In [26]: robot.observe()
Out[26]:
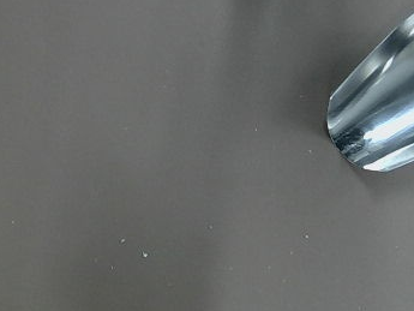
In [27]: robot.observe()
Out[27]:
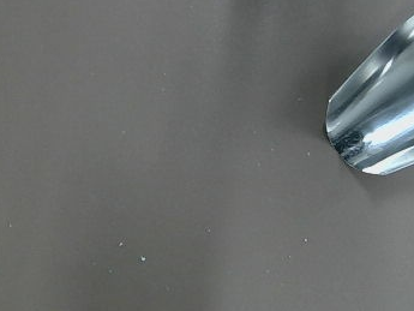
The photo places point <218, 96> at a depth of 42 centimetres.
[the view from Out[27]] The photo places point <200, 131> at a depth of 42 centimetres.
